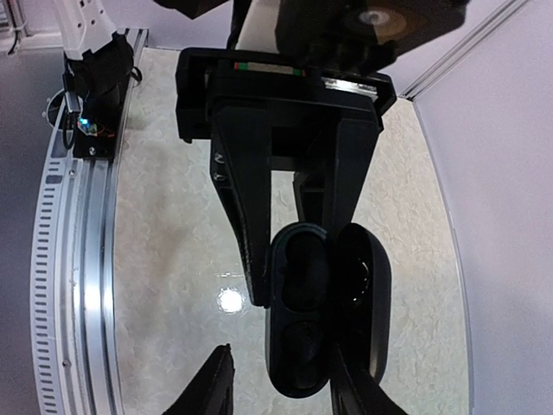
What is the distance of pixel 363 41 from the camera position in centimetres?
6.8

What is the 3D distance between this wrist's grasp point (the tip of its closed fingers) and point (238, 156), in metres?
0.07

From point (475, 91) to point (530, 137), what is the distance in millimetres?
195

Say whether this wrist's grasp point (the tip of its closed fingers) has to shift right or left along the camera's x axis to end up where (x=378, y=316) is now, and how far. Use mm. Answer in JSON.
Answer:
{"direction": "right", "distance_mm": 30}

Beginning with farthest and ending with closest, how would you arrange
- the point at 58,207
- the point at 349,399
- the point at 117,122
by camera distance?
the point at 117,122
the point at 58,207
the point at 349,399

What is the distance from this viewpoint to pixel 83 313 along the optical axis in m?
0.32

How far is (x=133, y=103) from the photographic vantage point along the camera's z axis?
445 millimetres

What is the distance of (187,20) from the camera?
1.654ft

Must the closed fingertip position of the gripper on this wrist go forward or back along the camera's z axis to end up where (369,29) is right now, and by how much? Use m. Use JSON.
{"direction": "back", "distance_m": 0.031}

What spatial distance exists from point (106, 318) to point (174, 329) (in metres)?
0.10

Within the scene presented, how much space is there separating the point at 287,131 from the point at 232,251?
1.058 ft

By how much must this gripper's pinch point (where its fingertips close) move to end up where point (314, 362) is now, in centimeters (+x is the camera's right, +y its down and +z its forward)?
(1.2, 0.2, 0.0)

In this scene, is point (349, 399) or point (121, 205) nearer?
point (349, 399)

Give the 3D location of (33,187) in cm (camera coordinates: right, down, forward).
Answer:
(-36.9, -2.9, 33.8)

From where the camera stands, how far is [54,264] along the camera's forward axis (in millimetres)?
322

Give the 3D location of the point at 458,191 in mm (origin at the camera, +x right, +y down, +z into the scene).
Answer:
(455, -37, 649)

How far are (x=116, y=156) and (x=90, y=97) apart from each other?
113 mm

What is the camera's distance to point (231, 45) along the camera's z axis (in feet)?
0.50

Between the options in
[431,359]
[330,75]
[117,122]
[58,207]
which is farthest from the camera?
[431,359]

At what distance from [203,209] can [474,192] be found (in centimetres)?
61.0

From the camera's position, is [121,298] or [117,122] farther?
[117,122]

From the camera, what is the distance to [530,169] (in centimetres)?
46.3

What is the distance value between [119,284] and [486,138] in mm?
787

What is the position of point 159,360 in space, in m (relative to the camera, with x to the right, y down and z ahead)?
(-0.160, 0.207, 0.339)

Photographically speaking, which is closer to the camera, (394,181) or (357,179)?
(357,179)

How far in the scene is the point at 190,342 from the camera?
0.36 metres

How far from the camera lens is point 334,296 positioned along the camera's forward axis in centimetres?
10.0
